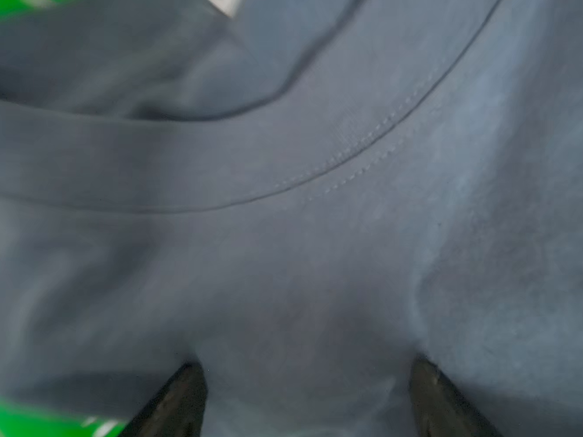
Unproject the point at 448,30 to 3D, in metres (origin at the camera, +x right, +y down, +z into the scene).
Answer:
(0.040, -0.045, 0.071)

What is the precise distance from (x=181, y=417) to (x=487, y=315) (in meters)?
0.09

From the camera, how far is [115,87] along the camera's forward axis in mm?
88

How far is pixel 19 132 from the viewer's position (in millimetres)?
89

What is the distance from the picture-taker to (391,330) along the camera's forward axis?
93 millimetres

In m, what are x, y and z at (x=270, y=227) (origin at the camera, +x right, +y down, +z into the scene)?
(-0.006, 0.003, 0.094)

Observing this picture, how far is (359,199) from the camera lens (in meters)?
0.09

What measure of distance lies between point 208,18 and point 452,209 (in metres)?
0.09

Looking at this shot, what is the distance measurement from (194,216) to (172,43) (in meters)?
0.05

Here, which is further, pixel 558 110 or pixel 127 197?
pixel 127 197

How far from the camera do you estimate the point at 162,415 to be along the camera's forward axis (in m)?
0.07

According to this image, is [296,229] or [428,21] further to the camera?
[296,229]

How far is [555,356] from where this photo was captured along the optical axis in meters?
0.08

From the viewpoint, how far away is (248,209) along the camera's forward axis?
3.68 inches

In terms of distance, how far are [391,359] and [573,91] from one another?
0.281 feet

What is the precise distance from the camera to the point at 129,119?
9.1 centimetres

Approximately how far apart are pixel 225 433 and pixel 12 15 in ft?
0.42

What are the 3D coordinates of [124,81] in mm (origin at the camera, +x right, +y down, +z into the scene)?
(-48, -37, 88)

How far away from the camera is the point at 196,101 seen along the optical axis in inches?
3.41

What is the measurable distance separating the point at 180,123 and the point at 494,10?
0.289 feet
